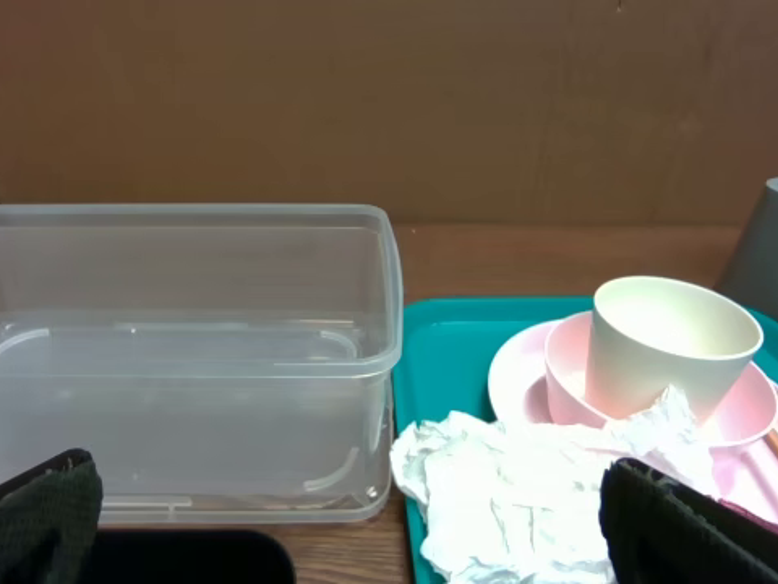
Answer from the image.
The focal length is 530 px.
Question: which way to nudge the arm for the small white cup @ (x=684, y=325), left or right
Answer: Right, no doubt.

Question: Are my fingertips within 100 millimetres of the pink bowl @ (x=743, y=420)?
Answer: no

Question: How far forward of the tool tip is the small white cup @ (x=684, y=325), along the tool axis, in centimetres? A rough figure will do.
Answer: The small white cup @ (x=684, y=325) is 18 centimetres ahead.

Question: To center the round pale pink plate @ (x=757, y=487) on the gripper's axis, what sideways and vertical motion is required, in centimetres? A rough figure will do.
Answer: To center the round pale pink plate @ (x=757, y=487) on the tool axis, the gripper moves 22 centimetres right and 15 centimetres down.

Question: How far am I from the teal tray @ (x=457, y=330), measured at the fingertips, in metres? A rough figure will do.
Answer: 0.34 metres from the fingertips.

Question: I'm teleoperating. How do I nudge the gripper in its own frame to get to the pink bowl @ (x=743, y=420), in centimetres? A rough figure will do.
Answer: The hand-frame displacement from the fingertips to the pink bowl @ (x=743, y=420) is 21 centimetres right, 11 centimetres down and 15 centimetres forward.

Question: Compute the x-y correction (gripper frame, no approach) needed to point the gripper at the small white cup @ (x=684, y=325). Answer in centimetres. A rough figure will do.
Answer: To center the small white cup @ (x=684, y=325) on the tool axis, the gripper moves 18 centimetres right and 7 centimetres down.

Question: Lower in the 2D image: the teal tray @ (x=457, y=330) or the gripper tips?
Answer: The gripper tips are lower in the 2D image.

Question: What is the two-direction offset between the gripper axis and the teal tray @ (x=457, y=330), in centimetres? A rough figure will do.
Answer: The alignment correction needed for the teal tray @ (x=457, y=330) in the end effector's frame is 8 centimetres right and 14 centimetres down.

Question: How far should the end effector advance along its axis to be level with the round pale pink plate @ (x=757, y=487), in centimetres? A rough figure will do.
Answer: About 14 centimetres.

